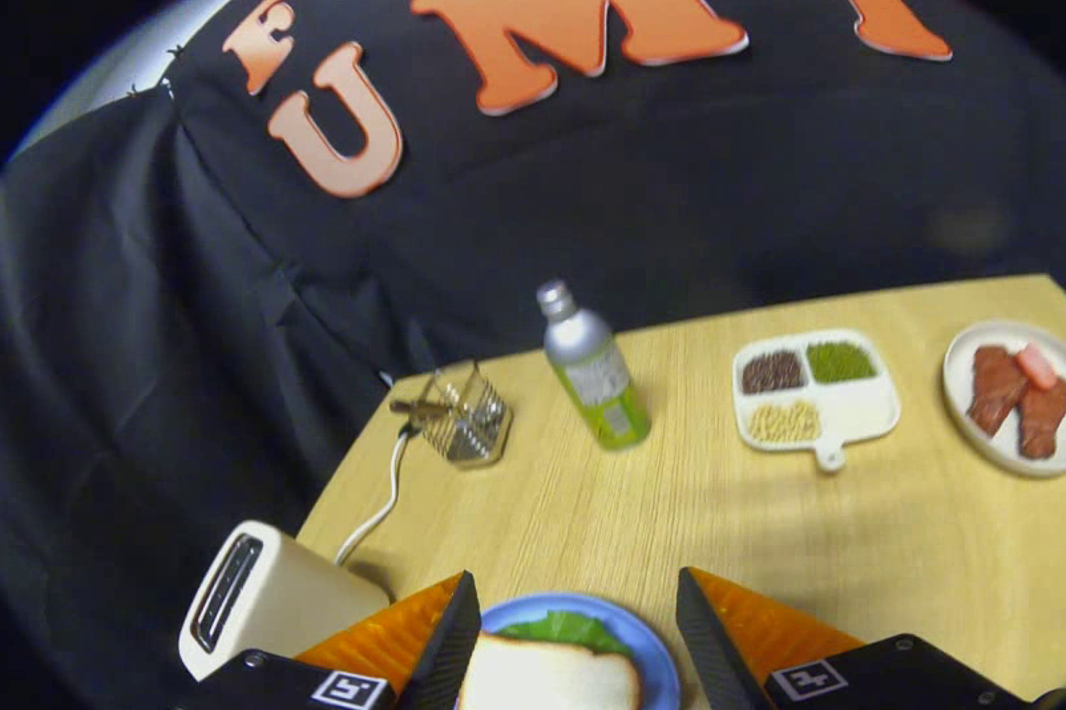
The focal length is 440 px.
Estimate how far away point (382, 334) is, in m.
0.960
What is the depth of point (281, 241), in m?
0.785
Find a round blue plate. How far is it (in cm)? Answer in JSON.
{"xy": [661, 678], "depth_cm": 22.9}
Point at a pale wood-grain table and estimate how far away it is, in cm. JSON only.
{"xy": [907, 545], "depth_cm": 23.2}
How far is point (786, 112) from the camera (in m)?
0.346
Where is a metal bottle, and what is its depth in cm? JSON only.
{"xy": [593, 371], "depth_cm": 36.6}
